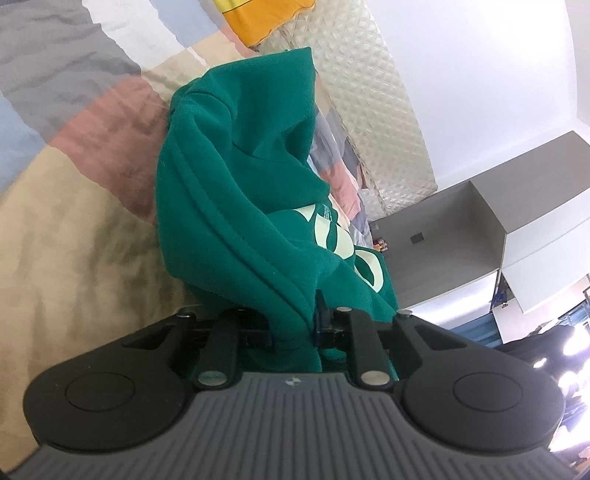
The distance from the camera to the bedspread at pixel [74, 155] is 146 millimeters.
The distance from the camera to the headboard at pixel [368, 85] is 1052 millimeters.
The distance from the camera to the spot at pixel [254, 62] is 190 millimeters.
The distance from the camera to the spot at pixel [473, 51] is 946 millimeters.
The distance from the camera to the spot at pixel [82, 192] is 147 millimeters.
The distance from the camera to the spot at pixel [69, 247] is 127 millimeters.
